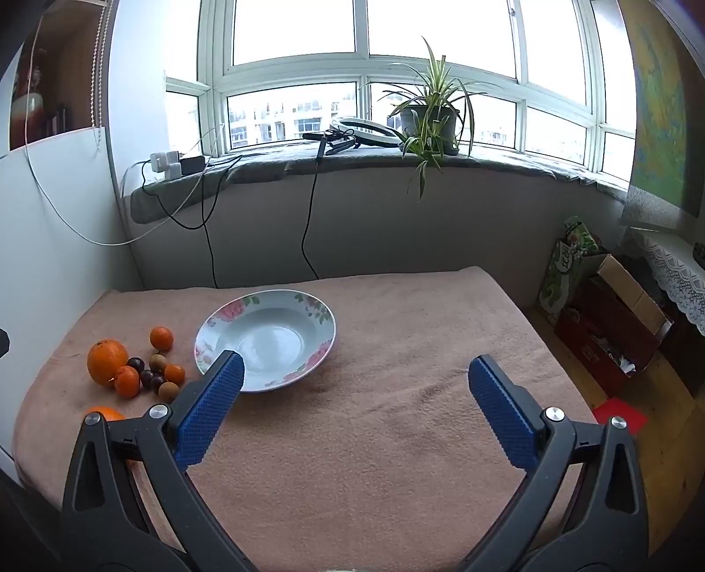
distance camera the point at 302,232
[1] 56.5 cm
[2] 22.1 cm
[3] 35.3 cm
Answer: 1
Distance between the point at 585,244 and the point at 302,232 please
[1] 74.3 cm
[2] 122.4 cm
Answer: 1
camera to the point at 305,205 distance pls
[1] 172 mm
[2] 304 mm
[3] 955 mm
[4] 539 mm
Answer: 4
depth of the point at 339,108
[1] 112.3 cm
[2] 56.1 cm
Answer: 1
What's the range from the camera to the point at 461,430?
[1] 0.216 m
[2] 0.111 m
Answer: 1
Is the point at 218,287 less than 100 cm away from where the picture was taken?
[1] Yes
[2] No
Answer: 1
